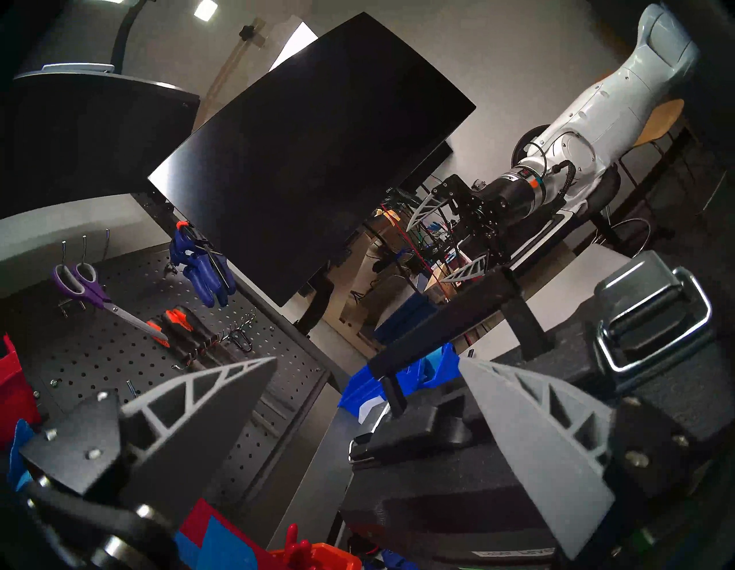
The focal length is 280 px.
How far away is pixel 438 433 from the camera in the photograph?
0.454 ft

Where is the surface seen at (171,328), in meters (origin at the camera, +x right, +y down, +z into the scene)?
(-0.353, 0.077, 0.470)

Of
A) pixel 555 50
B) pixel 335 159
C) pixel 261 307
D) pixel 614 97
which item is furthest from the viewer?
pixel 555 50

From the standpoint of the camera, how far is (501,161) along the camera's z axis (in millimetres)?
1953

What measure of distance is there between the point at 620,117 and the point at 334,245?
0.502m

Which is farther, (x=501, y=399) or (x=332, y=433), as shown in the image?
(x=332, y=433)

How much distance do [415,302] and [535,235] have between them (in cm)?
40.5

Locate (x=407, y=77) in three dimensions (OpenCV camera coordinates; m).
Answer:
(0.088, -0.450, 0.553)

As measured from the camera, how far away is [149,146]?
0.566 metres

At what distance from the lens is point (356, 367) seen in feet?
3.114

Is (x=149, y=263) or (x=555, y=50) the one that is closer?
(x=149, y=263)

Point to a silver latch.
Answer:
[652,318]

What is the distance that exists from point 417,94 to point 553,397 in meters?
0.656

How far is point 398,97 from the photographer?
1.798ft

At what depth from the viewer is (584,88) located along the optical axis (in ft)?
5.469

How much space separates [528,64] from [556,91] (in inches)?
11.16

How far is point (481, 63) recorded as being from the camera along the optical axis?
70.89 inches

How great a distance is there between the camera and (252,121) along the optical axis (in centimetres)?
49.6
